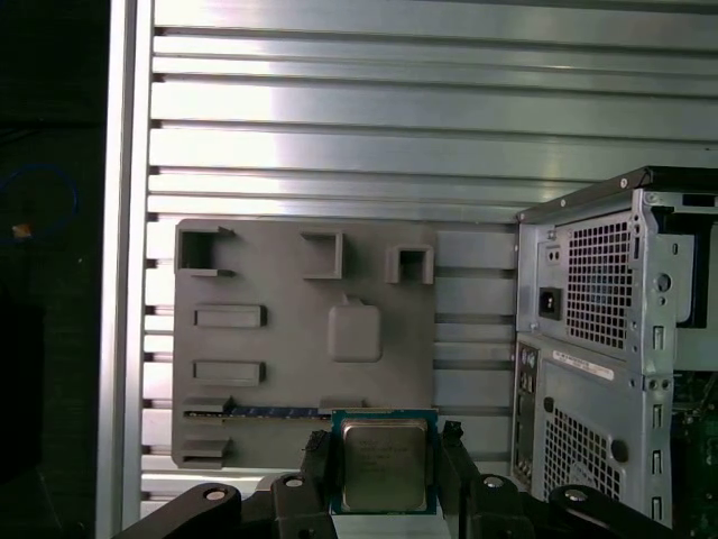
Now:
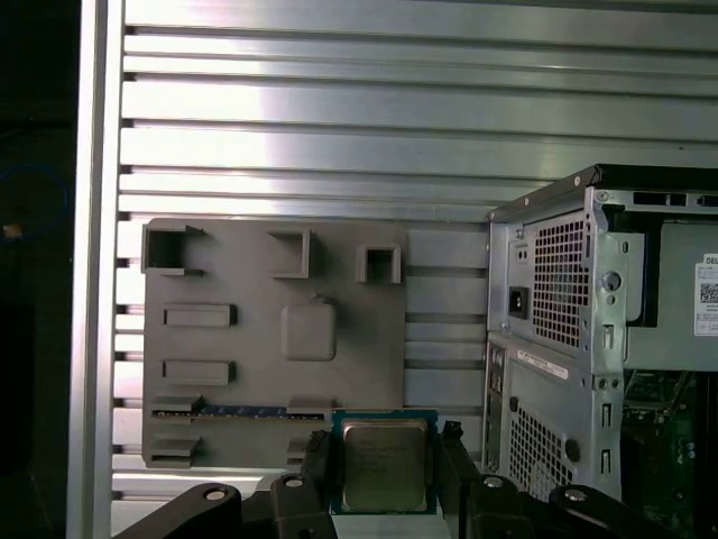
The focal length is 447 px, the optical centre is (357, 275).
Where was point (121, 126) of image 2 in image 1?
[150, 127]
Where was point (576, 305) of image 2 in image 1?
[617, 307]
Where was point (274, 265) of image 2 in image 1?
[304, 266]
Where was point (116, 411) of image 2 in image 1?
[145, 412]
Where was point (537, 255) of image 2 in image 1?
[572, 256]
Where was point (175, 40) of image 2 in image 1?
[204, 41]
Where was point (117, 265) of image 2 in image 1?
[146, 266]
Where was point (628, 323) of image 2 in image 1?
[678, 325]
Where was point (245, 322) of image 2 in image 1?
[275, 323]
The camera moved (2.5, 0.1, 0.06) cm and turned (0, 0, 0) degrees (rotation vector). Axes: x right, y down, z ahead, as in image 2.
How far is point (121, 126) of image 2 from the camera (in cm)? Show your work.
In image 1: (150, 127)
Lens distortion: small
Without the rotation = (150, 127) rotated by (0, 0, 0) degrees = (150, 127)
Shift in x = 150 − 121 = 29 px
Pixels from centre = 150 − 357 = -207 px
Depth = (focal length × move right − pixels from centre × move ahead) ÷ shift = (447 × 2.5 − (-207) × 0.06) ÷ 29 = (1117.5 − (-12.42)) ÷ 29 = 1129.92 ÷ 29 = 39.0 cm
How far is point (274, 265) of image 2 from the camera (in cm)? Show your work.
In image 1: (304, 266)
Lens distortion: small
Without the rotation = (304, 266) rotated by (0, 0, 0) degrees = (304, 266)
Shift in x = 304 − 274 = 30 px
Pixels from centre = 304 − 357 = -53 px
Depth = (focal length × move right − pixels from centre × move ahead) ÷ shift = (447 × 2.5 − (-53) × 0.06) ÷ 30 = (1117.5 − (-3.18)) ÷ 30 = 1120.68 ÷ 30 = 37.4 cm
